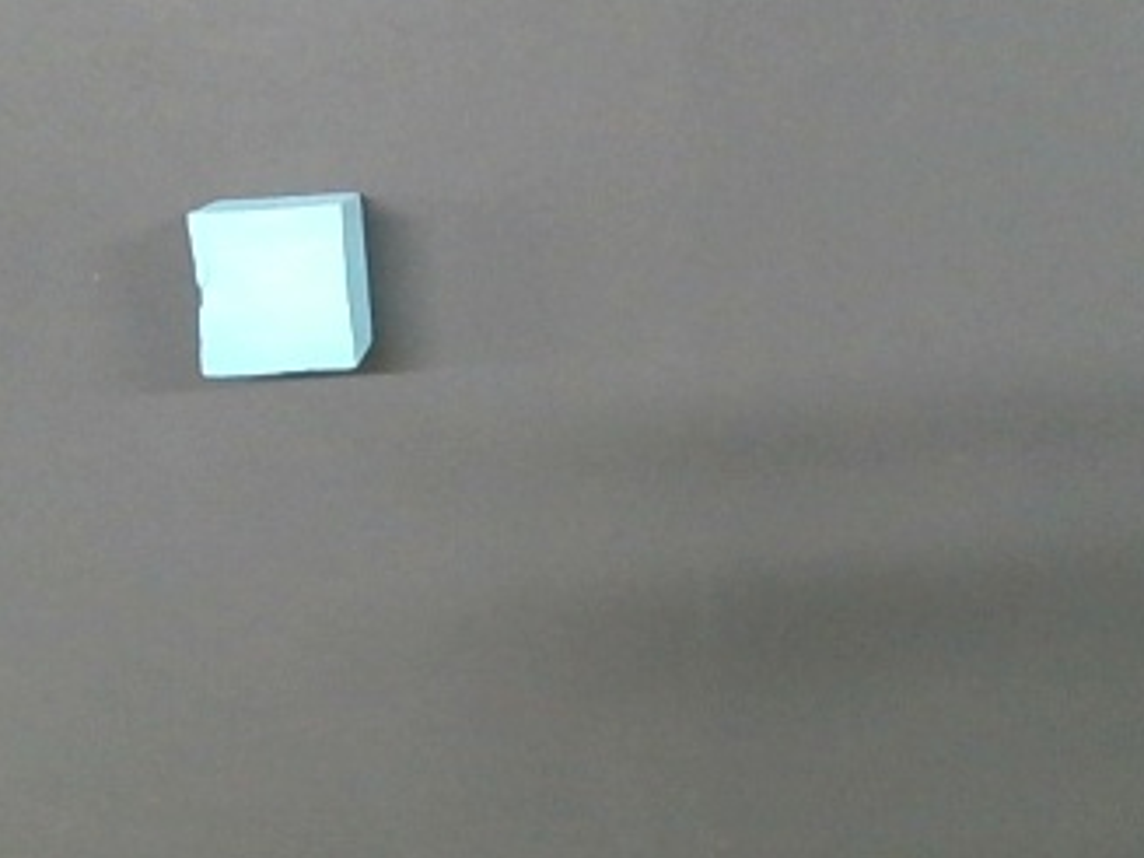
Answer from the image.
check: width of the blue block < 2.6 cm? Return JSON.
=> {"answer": false}
